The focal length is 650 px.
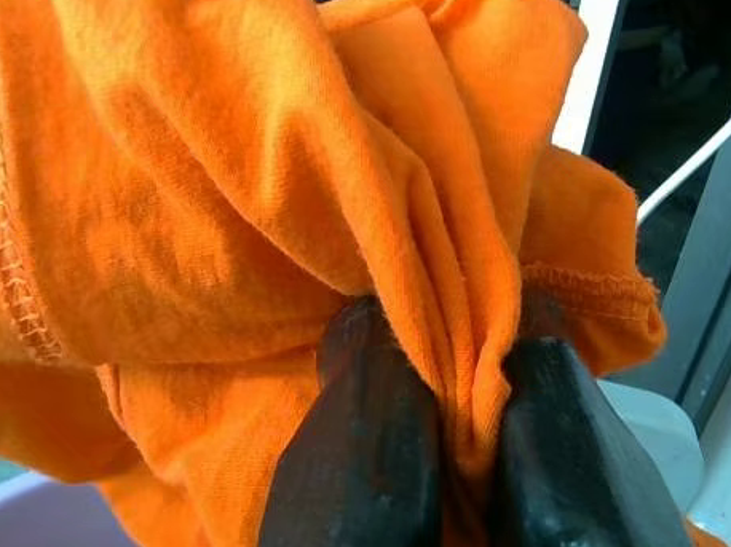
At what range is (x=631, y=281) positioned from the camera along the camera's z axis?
9.8cm

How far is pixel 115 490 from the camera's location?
0.149 metres

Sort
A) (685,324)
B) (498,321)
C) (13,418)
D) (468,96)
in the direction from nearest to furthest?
(498,321) → (468,96) → (13,418) → (685,324)

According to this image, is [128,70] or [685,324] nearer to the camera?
[128,70]

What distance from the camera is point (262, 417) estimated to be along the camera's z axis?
10.3cm

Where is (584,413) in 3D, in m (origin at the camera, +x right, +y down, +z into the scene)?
(0.021, 0.014, 0.062)

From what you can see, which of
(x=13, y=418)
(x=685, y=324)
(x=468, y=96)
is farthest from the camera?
(x=685, y=324)

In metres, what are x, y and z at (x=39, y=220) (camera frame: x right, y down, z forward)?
(-0.043, -0.007, 0.087)

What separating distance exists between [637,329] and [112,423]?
0.359 ft

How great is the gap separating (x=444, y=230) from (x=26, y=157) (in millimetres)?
55

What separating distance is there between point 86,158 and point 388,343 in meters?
0.047

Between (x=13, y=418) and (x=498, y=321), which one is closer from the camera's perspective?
(x=498, y=321)

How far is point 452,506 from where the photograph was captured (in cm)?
6.9

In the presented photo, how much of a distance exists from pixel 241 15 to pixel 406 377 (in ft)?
0.156

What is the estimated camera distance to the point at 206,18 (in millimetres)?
80

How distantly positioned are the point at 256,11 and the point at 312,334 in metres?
0.046

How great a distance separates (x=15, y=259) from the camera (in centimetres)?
8.8

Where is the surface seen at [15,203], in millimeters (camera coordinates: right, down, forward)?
(-46, -9, 86)

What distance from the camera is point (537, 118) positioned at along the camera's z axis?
0.089m

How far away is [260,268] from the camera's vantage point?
0.285 feet

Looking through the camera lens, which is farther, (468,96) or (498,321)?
(468,96)

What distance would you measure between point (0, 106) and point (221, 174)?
0.107ft

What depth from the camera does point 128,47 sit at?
0.258ft
